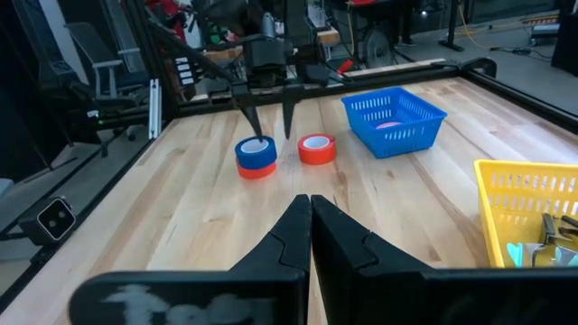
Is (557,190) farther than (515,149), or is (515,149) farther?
(515,149)

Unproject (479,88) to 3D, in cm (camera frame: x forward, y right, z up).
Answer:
(62.4, 40.9, 15.8)

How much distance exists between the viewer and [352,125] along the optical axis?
0.531 metres

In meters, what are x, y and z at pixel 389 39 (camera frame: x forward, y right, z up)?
(3.325, 1.155, 1.393)

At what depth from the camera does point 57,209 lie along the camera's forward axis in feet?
1.271

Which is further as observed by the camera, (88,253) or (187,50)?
(187,50)

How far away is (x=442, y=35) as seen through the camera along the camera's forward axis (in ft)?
12.804

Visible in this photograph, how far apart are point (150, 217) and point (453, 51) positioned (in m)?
3.800

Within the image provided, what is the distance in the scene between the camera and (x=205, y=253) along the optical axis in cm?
33.5

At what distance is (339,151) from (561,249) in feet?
0.987

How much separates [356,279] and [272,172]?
402 millimetres

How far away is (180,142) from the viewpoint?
0.623m

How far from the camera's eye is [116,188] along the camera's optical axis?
0.494m

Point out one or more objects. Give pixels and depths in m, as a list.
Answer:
- blue roll [255,156]: 0.429 m

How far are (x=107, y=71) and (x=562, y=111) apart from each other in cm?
365.7

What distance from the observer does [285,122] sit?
1.461ft

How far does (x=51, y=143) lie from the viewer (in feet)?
9.227

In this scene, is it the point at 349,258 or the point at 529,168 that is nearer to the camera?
the point at 349,258
